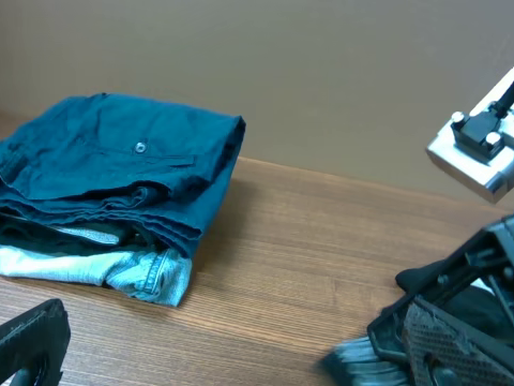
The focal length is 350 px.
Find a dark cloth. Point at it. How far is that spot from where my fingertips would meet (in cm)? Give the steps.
Where the fingertips would meet: pixel (235, 316), depth ≈ 9.5 cm
Dark cloth: pixel (121, 159), depth ≈ 38.9 cm
Forward = object depth - fingertip depth = 38.9 - 9.5 = 29.4 cm
Right of the fingertips ≈ -13.1 cm
Down from the fingertips ≈ -7.2 cm
Total distance = sqrt(forward^2 + right^2 + down^2) = sqrt(29.4^2 + (-13.1)^2 + (-7.2)^2) = 33.0 cm
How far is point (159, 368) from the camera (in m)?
0.258
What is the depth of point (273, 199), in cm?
50.4
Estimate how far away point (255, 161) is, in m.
0.612
